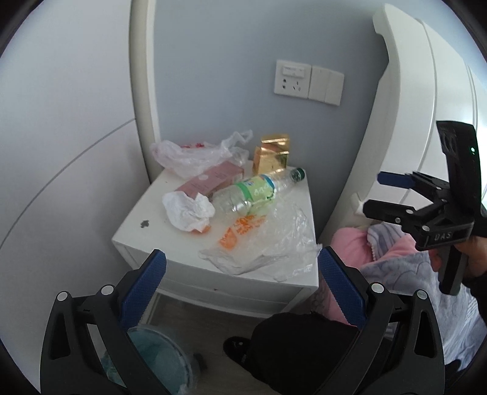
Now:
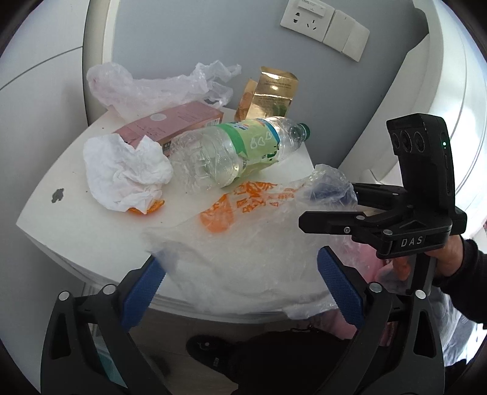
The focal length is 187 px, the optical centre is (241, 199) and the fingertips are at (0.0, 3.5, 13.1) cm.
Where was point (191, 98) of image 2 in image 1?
[222, 160]
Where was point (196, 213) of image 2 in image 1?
[229, 231]
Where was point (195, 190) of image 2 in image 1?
[227, 219]
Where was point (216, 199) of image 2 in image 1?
[239, 223]
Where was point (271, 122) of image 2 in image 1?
[270, 176]
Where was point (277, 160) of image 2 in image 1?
[274, 198]
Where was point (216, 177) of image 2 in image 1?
[237, 212]
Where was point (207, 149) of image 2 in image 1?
[230, 199]
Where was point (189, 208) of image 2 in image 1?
[225, 228]
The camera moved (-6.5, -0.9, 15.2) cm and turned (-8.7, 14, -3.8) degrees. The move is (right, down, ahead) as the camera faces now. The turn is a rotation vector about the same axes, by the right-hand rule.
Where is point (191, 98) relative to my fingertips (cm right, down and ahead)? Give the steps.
Same point in image 1: (222, 160)
Lens distortion: too large to triangulate
Depth by eye ≈ 24.2 cm
Right of the camera ≈ -7.5 cm
Down from the camera ≈ -15.2 cm
From the fingertips = (right, down, depth) - fingertips = (-7.5, -15.2, 24.2) - (0.0, 3.5, 13.1) = (-7.5, -18.7, 11.1) cm
If I closed now, would that point be between the fingertips? no
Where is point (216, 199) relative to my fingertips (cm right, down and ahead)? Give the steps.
Same point in image 1: (239, 223)
Lens distortion: small
Without the rotation = (239, 223) rotated by (8.7, -14, 3.8) degrees = (192, 193)
Shift in x = 192 - 216 = -24 px
Pixels from centre = 192 - 241 = -49 px
Depth = (focal length · move right - pixels from centre · move ahead) / shift = (187 · (-6.5) - (-49) · 15.2) / (-24) = (-1215.5 - (-744.8)) / (-24) = -470.7 / (-24) = 19.6 cm
Right of the camera = (x - centre x) · depth / focal length = (216 - 241) · 19.6 / 187 = -2.6 cm
Down from the camera = (y - centre y) · depth / focal length = (199 - 199) · 19.6 / 187 = 0.0 cm
From the fingertips = (right, down, depth) - fingertips = (-2.6, 0.0, 19.6) - (0.0, 3.5, 13.1) = (-2.6, -3.5, 6.5) cm
If I closed now, would that point be between the fingertips? no
